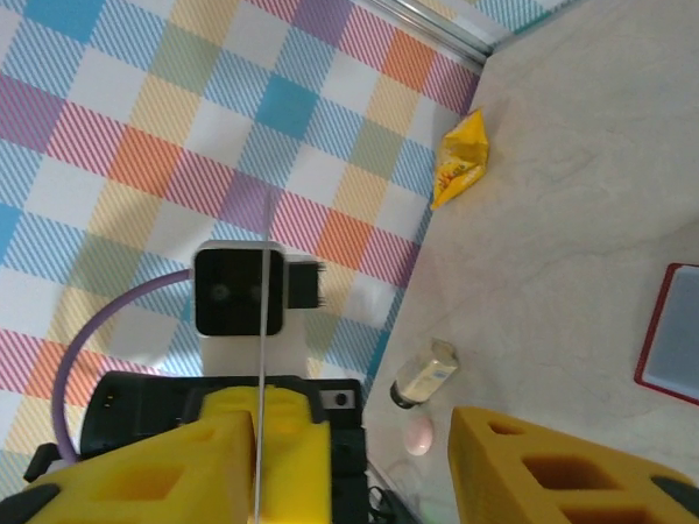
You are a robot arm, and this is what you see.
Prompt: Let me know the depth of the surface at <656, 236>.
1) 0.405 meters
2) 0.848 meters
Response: 1

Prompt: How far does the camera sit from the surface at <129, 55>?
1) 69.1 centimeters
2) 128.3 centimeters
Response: 1

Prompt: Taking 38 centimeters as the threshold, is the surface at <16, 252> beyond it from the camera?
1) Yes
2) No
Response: 1

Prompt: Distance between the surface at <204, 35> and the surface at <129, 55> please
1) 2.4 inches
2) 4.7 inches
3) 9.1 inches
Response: 2

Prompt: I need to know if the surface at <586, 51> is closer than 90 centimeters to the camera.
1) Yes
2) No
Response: 1

